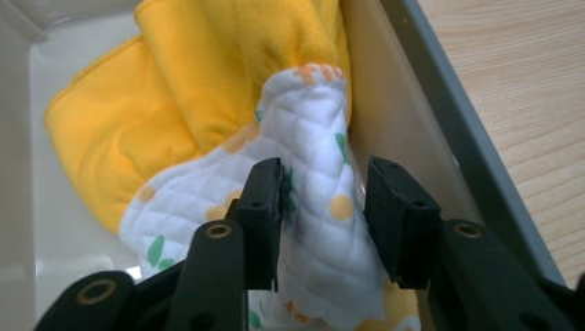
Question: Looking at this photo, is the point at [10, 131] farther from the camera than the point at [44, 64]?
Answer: No

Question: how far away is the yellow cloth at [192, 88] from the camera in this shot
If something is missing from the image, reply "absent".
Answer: Around 12.9 cm.

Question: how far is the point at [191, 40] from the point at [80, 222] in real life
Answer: 11.1 cm

